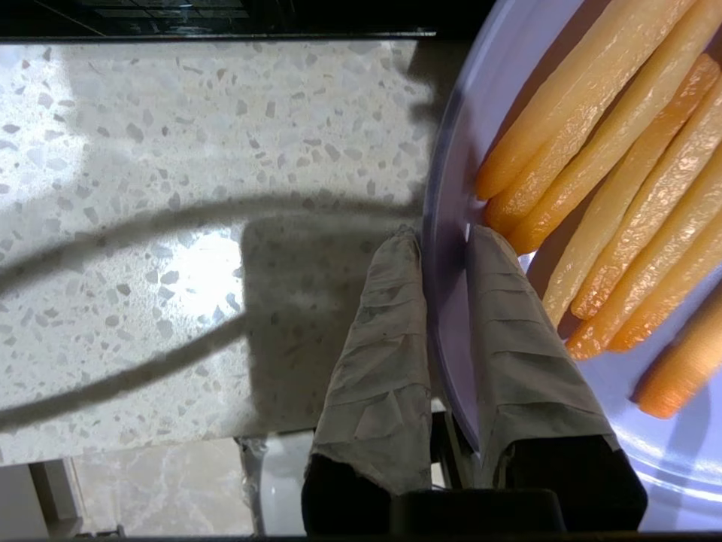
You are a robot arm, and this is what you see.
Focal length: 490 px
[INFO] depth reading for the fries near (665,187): 118 mm
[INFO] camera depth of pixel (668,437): 151 mm
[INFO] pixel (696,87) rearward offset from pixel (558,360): 26 mm
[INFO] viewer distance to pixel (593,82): 110 mm
